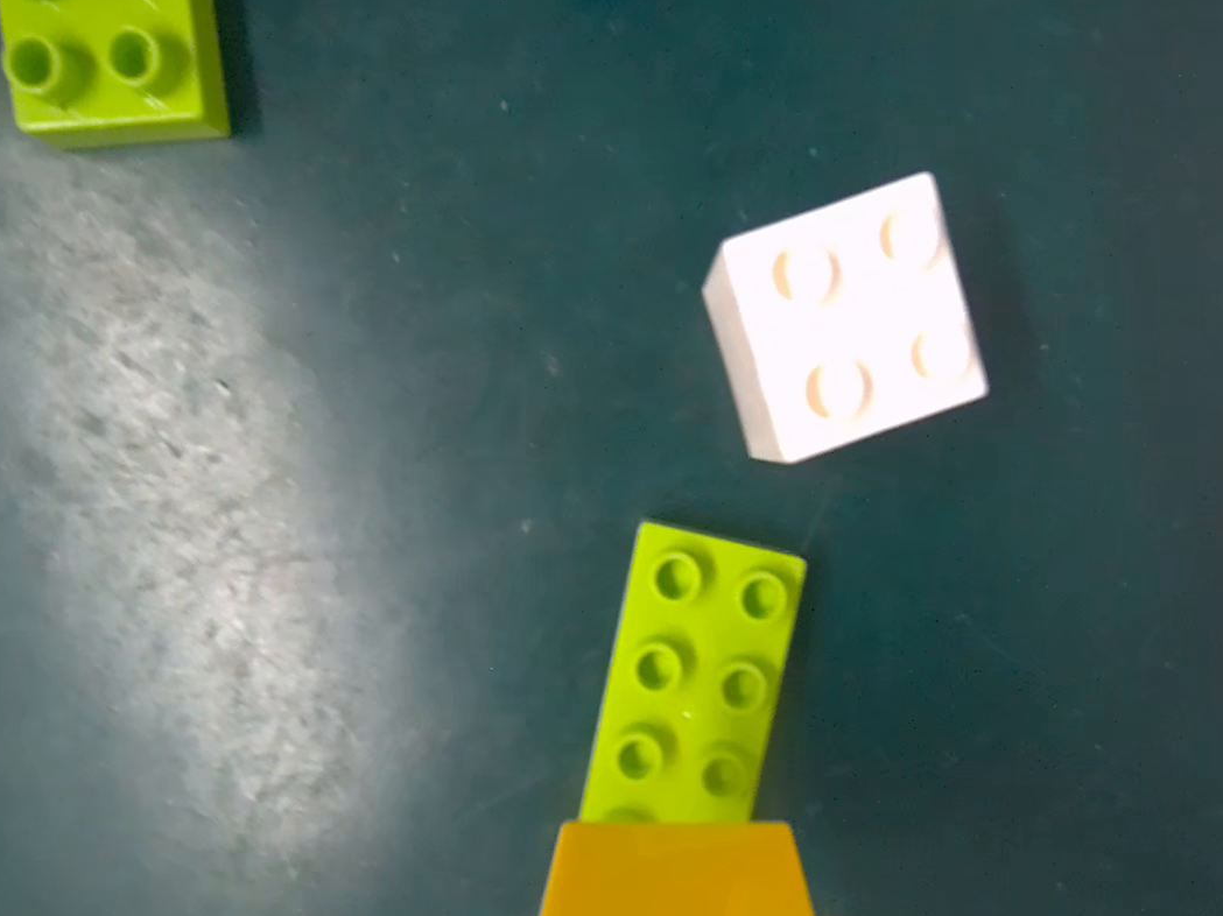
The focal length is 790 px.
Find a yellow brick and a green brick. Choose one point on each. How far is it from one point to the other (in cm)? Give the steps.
Yellow brick: at (676, 902), depth: about 9.2 cm
Green brick: at (700, 670), depth: about 14.7 cm
Difference across the image: about 1.8 cm
Depth difference = 14.7 - 9.2 = 5.5 cm
Total distance = sqrt(difference across the image^2 + depth difference^2) = sqrt(1.8^2 + 5.5^2) = 5.8 cm
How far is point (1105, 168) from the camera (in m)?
0.16
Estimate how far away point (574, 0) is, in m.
0.15
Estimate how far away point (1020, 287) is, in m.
0.16
